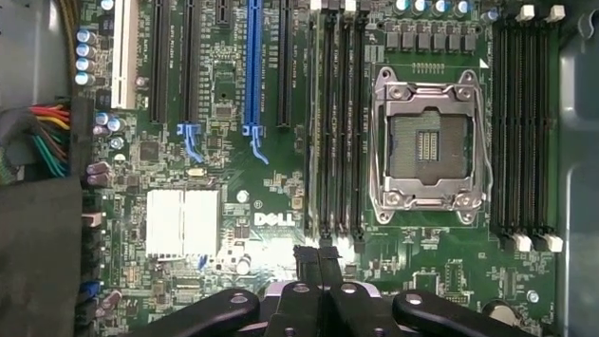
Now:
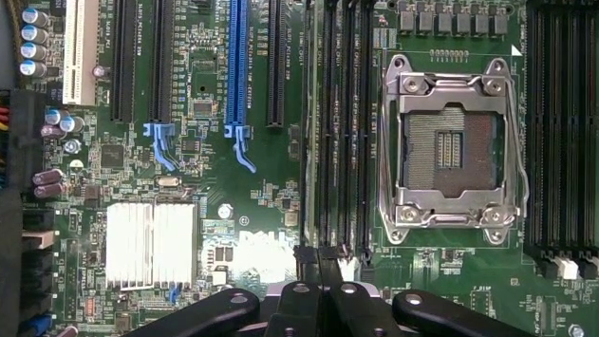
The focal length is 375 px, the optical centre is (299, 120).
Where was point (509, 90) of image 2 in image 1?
[477, 97]
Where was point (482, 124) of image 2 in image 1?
[455, 125]
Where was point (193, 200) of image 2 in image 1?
[216, 187]
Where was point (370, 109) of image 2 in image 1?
[362, 112]
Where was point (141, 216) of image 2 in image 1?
[175, 201]
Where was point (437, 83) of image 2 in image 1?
[417, 90]
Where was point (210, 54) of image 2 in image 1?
[230, 67]
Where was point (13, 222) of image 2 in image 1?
[76, 203]
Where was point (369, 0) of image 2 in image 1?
[361, 23]
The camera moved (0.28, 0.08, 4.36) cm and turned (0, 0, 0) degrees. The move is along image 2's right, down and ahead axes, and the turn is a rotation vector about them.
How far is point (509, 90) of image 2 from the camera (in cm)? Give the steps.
Match in image 1: (477, 97)
Lens distortion: small
Without the rotation = (477, 97) rotated by (0, 0, 0) degrees = (477, 97)
Parallax in x = 477 − 509 = -32 px
Pixels from centre = 477 − 299 = 178 px
Depth = (focal length × move right − pixels from centre × move ahead) ÷ parallax = (375 × 0.28 − 178 × 4.36) ÷ (-32) = (105 − 776.08) ÷ (-32) = -671.08 ÷ (-32) = 21.0 cm
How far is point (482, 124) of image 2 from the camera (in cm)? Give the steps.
Match in image 1: (455, 125)
Lens distortion: small
Without the rotation = (455, 125) rotated by (0, 0, 0) degrees = (455, 125)
Parallax in x = 455 − 482 = -27 px
Pixels from centre = 455 − 299 = 156 px
Depth = (focal length × move right − pixels from centre × move ahead) ÷ parallax = (375 × 0.28 − 156 × 4.36) ÷ (-27) = (105 − 680.16) ÷ (-27) = -575.16 ÷ (-27) = 21.3 cm
